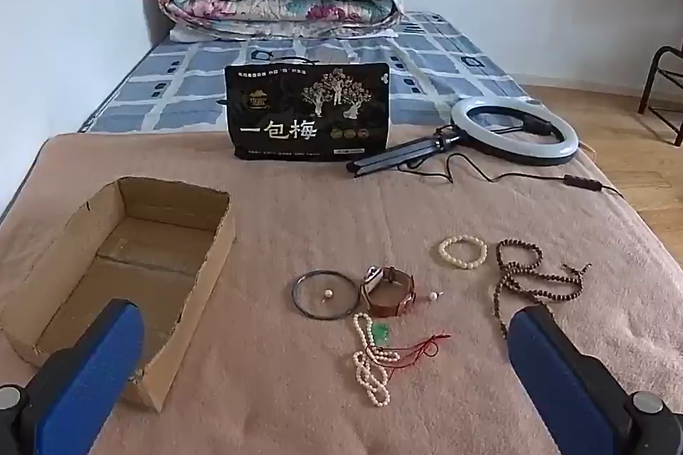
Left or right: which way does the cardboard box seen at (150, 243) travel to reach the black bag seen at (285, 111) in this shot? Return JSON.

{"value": "right"}

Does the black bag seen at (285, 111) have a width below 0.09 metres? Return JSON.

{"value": false}

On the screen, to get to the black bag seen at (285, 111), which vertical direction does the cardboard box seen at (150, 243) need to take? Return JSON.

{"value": "up"}

